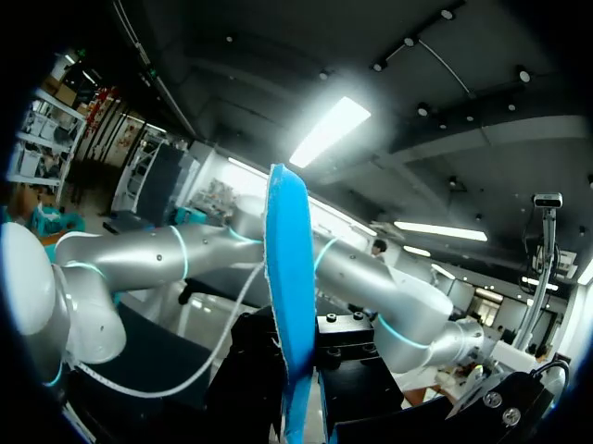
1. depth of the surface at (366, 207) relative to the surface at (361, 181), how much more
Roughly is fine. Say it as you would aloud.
One hundred ten centimetres.
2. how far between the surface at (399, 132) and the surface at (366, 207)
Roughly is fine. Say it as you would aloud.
Three hundred nine centimetres.
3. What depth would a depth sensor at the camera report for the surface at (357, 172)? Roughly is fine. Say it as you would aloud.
Three hundred sixty-six centimetres.
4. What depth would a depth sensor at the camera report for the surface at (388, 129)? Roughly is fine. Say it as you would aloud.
Two hundred forty-six centimetres.
